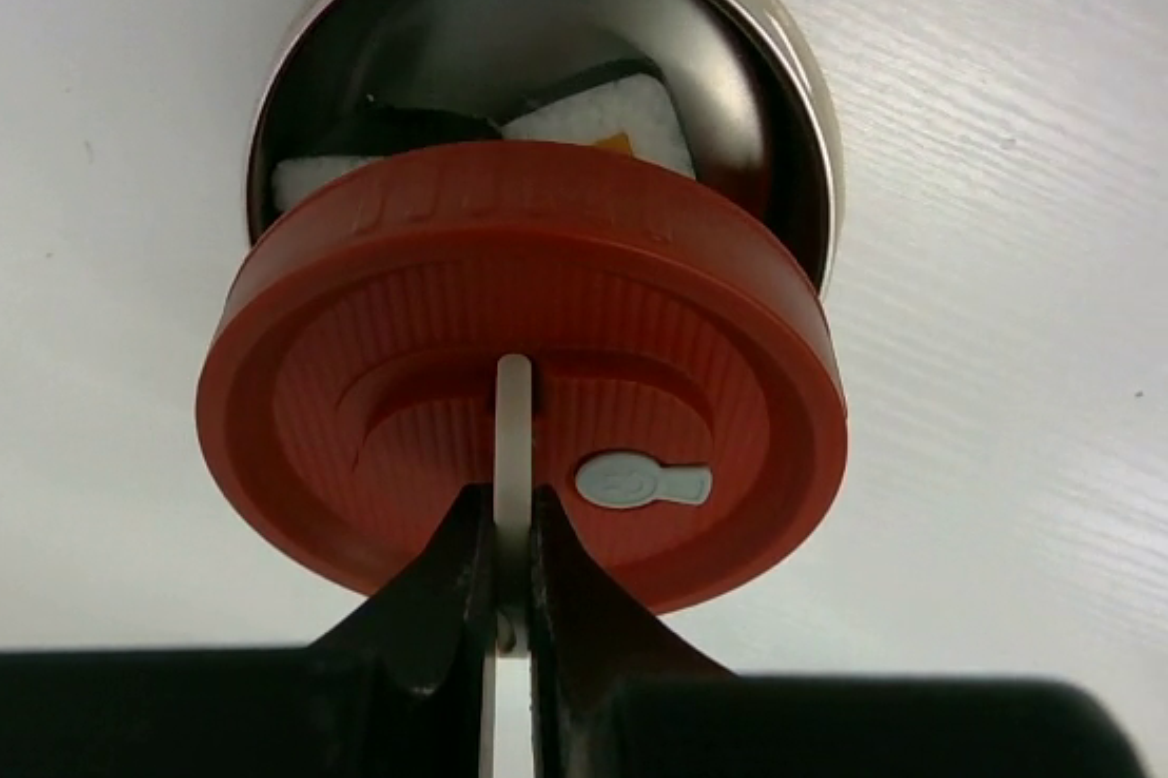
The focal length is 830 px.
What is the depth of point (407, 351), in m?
0.130
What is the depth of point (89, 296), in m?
0.238
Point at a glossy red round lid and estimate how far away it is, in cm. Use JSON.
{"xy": [669, 323], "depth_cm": 12.6}
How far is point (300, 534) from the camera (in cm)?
16.0
